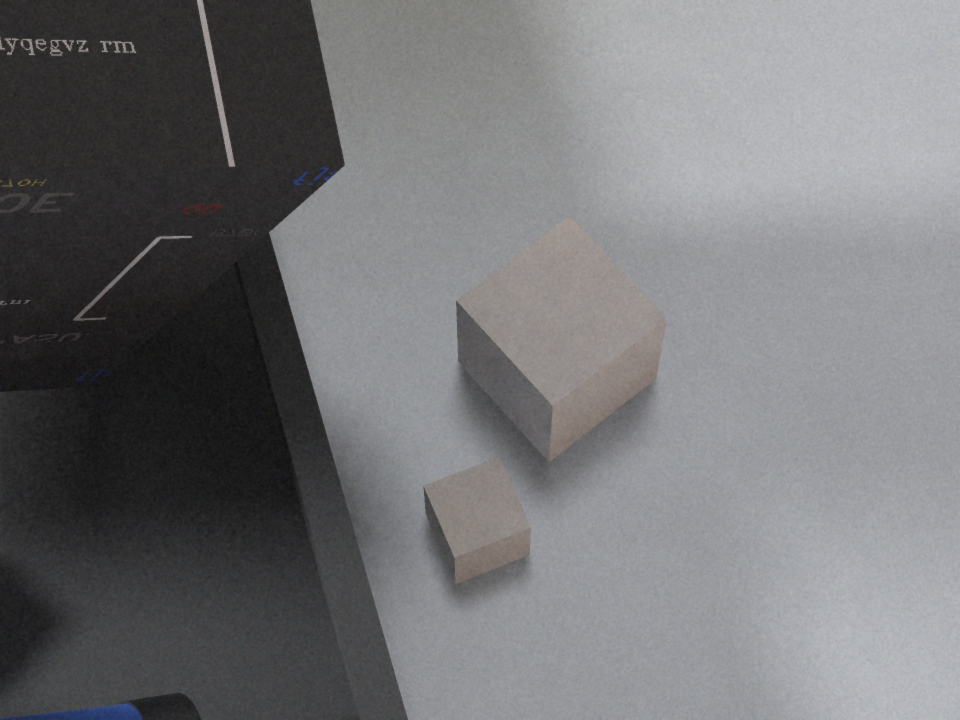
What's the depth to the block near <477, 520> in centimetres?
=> About 68.2 centimeters.
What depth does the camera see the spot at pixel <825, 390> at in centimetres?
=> Approximately 72.8 centimeters.
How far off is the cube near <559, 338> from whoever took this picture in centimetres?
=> It's about 68.4 centimeters away.
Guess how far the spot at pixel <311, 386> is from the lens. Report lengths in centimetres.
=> The camera is 64.7 centimeters from the spot at pixel <311, 386>.
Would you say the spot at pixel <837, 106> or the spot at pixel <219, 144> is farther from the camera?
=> It would be the spot at pixel <837, 106>.
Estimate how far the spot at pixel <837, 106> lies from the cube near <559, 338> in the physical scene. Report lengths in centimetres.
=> I'd say 15.8 centimeters.
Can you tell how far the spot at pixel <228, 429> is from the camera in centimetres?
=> About 72.0 centimeters from the camera.
